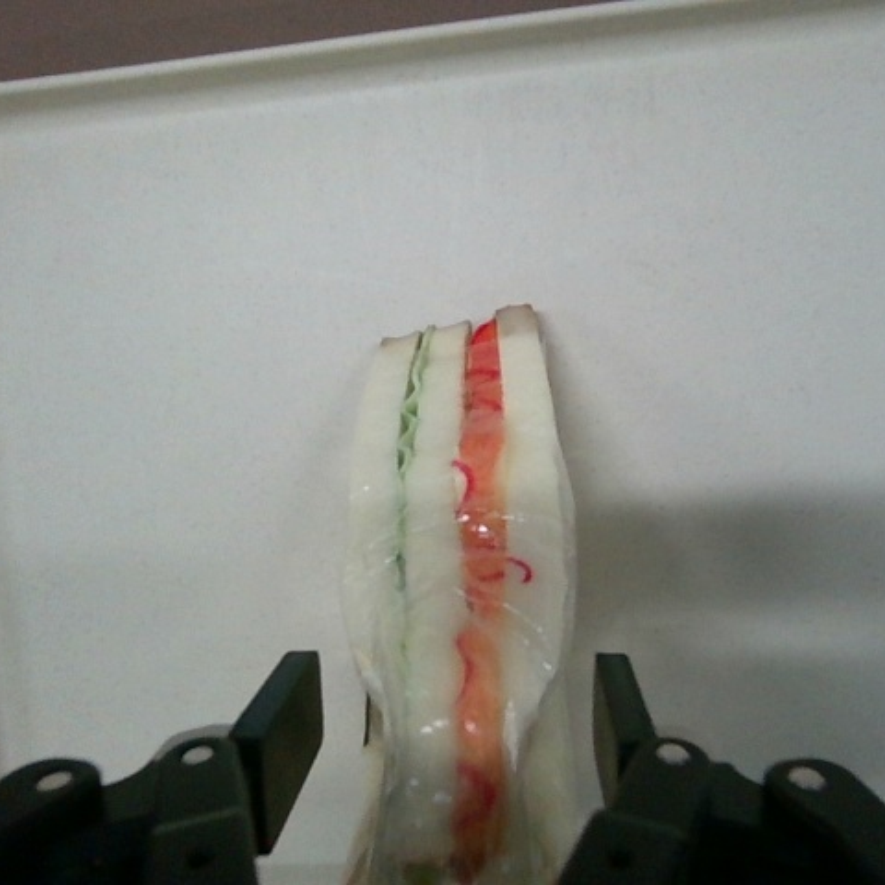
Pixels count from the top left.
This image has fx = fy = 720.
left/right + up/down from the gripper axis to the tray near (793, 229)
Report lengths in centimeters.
right 9.2 and up 10.7

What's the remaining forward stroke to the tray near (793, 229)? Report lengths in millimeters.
56

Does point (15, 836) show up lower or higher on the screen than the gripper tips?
lower

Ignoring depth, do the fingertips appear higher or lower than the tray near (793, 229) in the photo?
lower

